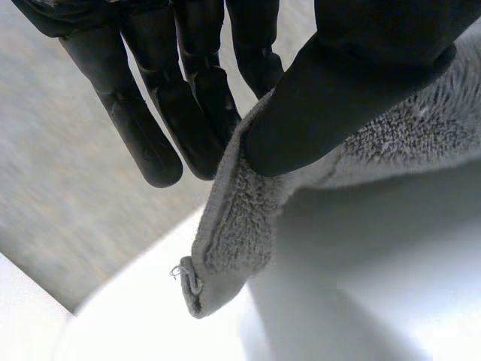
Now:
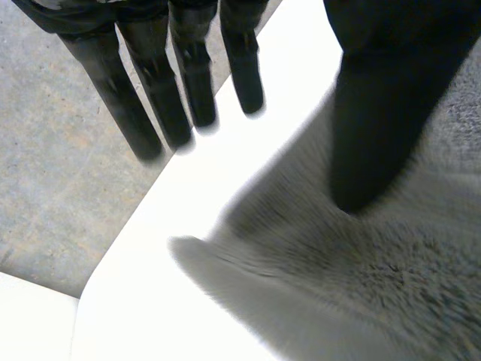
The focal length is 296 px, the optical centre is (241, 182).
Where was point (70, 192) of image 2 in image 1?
[101, 218]
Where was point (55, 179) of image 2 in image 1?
[94, 203]
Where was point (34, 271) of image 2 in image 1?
[46, 277]
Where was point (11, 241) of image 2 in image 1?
[39, 244]
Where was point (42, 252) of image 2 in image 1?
[60, 262]
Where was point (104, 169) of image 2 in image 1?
[136, 206]
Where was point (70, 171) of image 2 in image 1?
[108, 200]
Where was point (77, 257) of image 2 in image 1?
[85, 275]
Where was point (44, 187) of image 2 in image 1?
[83, 207]
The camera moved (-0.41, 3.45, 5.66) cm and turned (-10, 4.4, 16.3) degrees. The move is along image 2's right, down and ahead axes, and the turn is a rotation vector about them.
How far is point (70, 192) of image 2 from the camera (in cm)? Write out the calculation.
In image 1: (101, 218)
Lens distortion: small
Without the rotation = (101, 218) rotated by (10, -4.4, -16.3) degrees = (84, 209)
Disparity in y = 209 - 192 = 17 px
Pixels from centre = 209 - 182 = 27 px
Depth = (focal length * move down - pixels from centre * move ahead) / disparity = (296 * 3.45 - 27 * 5.66) / 17 = (1021.2 - 152.82) / 17 = 868.38 / 17 = 51.1 cm
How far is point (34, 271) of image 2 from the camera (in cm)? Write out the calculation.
In image 1: (46, 277)
Lens distortion: small
Without the rotation = (46, 277) rotated by (10, -4.4, -16.3) degrees = (52, 279)
Disparity in x = 52 - 34 = 18 px
Pixels from centre = 52 - 241 = -189 px
Depth = (focal length * move right - pixels from centre * move ahead) / disparity = (296 * (-0.41) - (-189) * 5.66) / 18 = (-121.36 - (-1069.74)) / 18 = 948.38 / 18 = 52.7 cm
